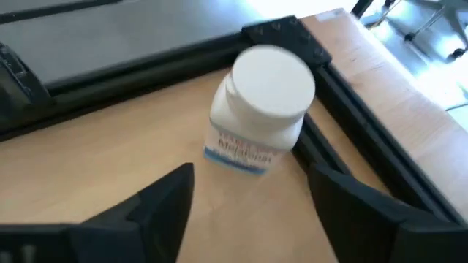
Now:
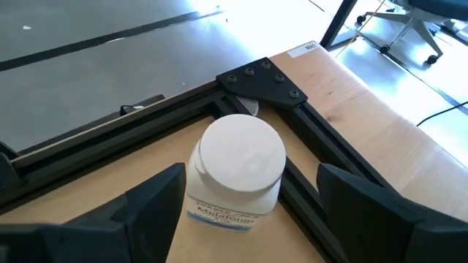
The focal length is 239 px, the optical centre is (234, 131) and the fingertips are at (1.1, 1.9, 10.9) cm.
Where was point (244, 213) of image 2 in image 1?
[264, 146]
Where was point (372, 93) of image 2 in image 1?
[395, 67]
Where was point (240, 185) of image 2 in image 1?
[268, 109]
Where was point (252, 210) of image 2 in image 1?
[272, 143]
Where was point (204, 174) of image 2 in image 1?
[233, 95]
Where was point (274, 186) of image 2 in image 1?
[297, 122]
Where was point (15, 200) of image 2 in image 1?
[46, 119]
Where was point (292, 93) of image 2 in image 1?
[317, 52]
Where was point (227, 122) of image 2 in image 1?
[258, 54]
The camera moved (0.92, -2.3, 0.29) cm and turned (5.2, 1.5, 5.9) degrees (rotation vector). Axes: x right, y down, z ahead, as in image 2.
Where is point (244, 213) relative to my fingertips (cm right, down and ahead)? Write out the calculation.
Same point in image 1: (264, 146)
Lens distortion: small
With the camera's turn undone = (264, 146) rotated by (-5.2, -1.5, -5.9) degrees = (260, 165)
Disparity in y = 165 - 213 = -48 px
Pixels from centre = 165 - 131 = 34 px
Depth = (focal length · move down - pixels from centre · move ahead) / disparity = (239 · (-2.3) - 34 · 0.29) / (-48) = (-549.7 - 9.86) / (-48) = -559.56 / (-48) = 11.7 cm
Right of the camera = (x - centre x) · depth / focal length = (244 - 234) · 11.7 / 239 = 0.5 cm
Down from the camera = (y - centre y) · depth / focal length = (213 - 131) · 11.7 / 239 = 4.0 cm
Offset = (right, down, depth) - fingertips = (0.5, 4.0, 11.7) - (1.1, 1.9, 10.9) = (-0.6, 2.1, 0.8) cm
Between the fingers? no
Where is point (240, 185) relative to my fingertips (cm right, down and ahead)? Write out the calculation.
Same point in image 1: (268, 109)
Lens distortion: small
With the camera's turn undone = (268, 109) rotated by (-5.2, -1.5, -5.9) degrees = (260, 128)
Disparity in y = 128 - 185 = -57 px
Pixels from centre = 128 - 131 = -3 px
Depth = (focal length · move down - pixels from centre · move ahead) / disparity = (239 · (-2.3) - (-3) · 0.29) / (-57) = (-549.7 - (-0.87)) / (-57) = -548.83 / (-57) = 9.6 cm
Right of the camera = (x - centre x) · depth / focal length = (240 - 234) · 9.6 / 239 = 0.2 cm
Down from the camera = (y - centre y) · depth / focal length = (185 - 131) · 9.6 / 239 = 2.2 cm
Offset = (right, down, depth) - fingertips = (0.2, 2.2, 9.6) - (1.1, 1.9, 10.9) = (-0.9, 0.3, -1.3) cm
Between the fingers? yes
